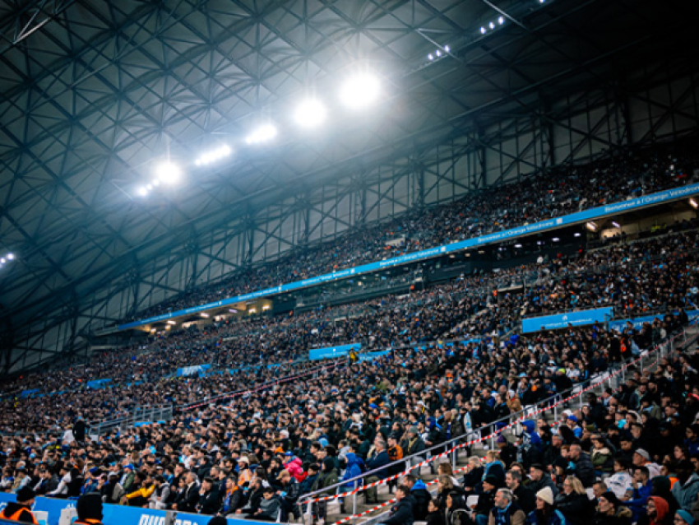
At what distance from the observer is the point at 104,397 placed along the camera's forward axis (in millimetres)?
31438

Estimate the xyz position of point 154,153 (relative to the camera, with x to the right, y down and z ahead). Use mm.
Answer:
(-13021, -7264, 35375)

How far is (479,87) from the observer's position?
33281 millimetres

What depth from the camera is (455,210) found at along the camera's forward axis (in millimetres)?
36281

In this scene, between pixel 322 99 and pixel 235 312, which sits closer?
pixel 322 99

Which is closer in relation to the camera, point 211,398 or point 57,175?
point 211,398

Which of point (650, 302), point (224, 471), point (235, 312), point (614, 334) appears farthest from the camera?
point (235, 312)

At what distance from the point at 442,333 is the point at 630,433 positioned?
17238 millimetres

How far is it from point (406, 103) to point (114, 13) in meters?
17.5

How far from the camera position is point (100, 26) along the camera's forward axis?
90.1ft

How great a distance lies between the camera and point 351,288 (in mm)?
38250

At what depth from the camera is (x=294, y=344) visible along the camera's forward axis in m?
32.7

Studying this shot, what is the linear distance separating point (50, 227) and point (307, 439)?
3667cm

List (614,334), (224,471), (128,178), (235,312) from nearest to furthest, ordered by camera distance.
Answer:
(224,471) → (614,334) → (128,178) → (235,312)

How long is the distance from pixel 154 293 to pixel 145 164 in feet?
67.0

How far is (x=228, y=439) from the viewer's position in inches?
558

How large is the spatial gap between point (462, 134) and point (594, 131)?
8975 millimetres

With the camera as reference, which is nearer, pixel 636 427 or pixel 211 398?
pixel 636 427

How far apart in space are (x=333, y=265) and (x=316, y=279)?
1.65 m

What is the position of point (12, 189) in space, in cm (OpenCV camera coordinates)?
(-2271, -491, 3578)

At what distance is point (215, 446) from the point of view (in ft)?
42.6

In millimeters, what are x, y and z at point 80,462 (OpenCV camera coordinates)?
(-6555, 4853, 12914)

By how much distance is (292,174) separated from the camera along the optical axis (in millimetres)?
43094
